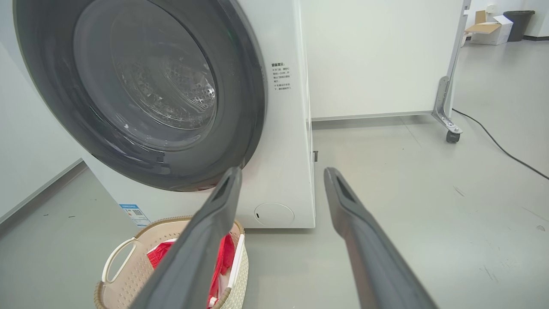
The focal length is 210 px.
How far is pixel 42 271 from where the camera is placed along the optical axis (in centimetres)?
66.9

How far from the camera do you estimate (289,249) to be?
60.3 centimetres

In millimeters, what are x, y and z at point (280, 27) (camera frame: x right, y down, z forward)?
(11, -229, 332)

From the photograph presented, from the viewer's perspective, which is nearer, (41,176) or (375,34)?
(375,34)

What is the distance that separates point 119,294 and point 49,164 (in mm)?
1096

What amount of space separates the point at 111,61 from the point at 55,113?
0.549 ft

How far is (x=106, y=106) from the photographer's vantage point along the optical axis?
0.472 metres

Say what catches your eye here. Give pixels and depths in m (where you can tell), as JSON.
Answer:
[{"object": "black cable", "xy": [501, 148]}, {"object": "cream basket", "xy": [129, 266], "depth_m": 0.497}, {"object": "white washing machine", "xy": [283, 141], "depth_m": 0.447}, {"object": "castor", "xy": [452, 136], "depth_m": 0.866}]

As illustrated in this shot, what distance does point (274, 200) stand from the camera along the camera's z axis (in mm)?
559

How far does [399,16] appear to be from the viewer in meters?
0.791

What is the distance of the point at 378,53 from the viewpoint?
878mm

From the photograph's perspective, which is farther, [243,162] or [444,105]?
[444,105]

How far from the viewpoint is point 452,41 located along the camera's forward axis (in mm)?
805

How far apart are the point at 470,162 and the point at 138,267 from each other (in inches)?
45.24

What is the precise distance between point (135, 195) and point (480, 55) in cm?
302.1

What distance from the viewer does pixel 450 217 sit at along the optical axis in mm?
595

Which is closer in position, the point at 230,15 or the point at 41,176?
the point at 230,15

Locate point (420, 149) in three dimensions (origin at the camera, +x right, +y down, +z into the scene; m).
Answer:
(0.625, -0.088, 0.879)
